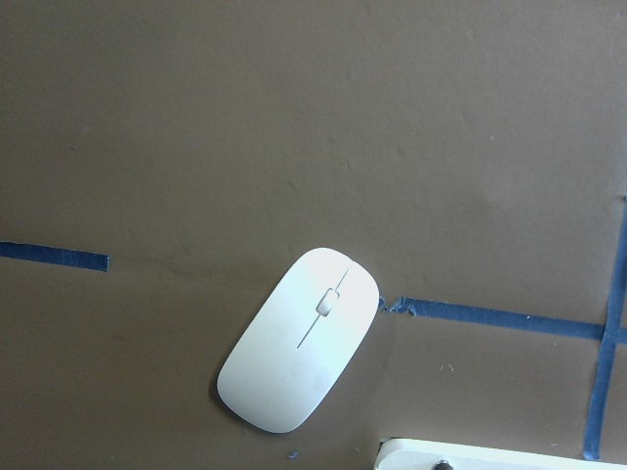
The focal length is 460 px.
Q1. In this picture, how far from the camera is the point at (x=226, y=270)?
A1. about 0.271 meters

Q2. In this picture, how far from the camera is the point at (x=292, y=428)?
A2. about 0.256 meters

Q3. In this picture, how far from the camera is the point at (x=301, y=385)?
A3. about 0.249 meters

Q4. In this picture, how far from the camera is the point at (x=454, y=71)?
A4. about 0.267 meters

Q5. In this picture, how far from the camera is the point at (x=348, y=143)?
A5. about 0.269 meters

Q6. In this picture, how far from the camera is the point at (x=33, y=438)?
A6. about 0.275 meters

